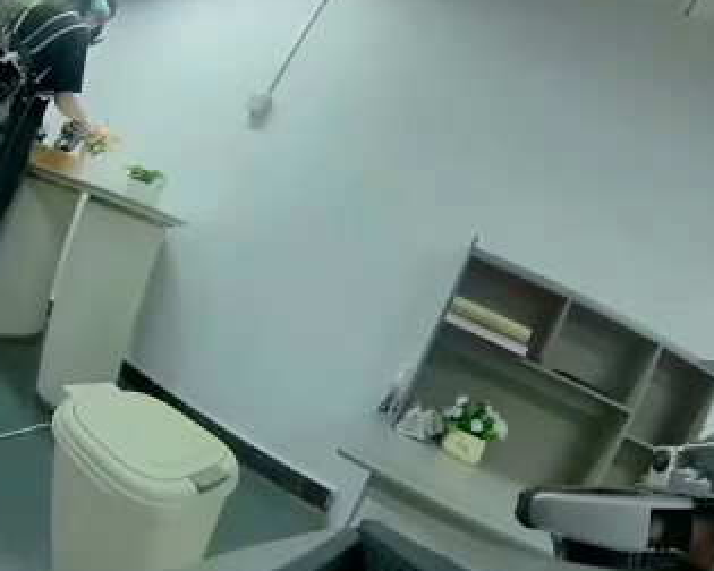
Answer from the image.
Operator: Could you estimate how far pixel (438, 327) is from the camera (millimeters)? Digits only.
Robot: 979
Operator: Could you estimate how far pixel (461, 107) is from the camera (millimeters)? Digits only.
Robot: 1222
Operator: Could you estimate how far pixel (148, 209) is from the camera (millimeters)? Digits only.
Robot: 1017
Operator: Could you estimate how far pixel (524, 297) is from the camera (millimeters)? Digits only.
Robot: 1054
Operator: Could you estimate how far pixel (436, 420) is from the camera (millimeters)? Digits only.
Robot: 958
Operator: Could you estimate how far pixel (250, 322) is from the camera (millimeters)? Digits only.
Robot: 1286
